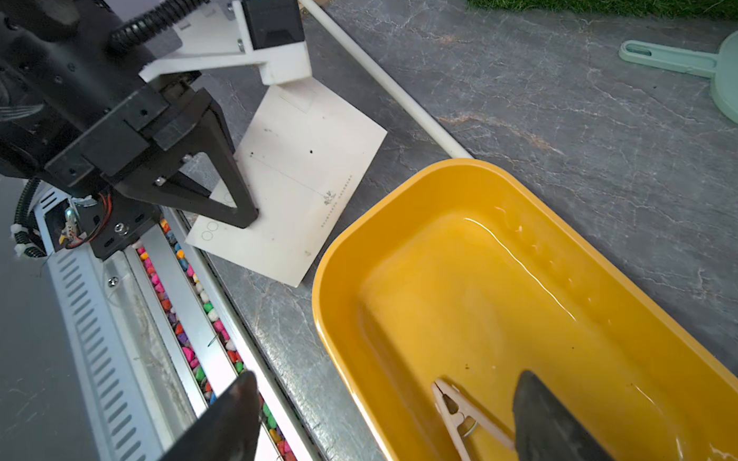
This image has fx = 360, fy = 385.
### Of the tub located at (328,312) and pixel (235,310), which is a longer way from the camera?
pixel (235,310)

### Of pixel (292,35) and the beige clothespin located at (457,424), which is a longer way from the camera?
the beige clothespin located at (457,424)

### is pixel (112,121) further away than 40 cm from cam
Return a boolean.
false

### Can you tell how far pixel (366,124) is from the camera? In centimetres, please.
25.1 cm

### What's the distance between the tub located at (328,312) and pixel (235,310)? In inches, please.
4.9 in

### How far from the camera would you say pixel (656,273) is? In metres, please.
0.261 m

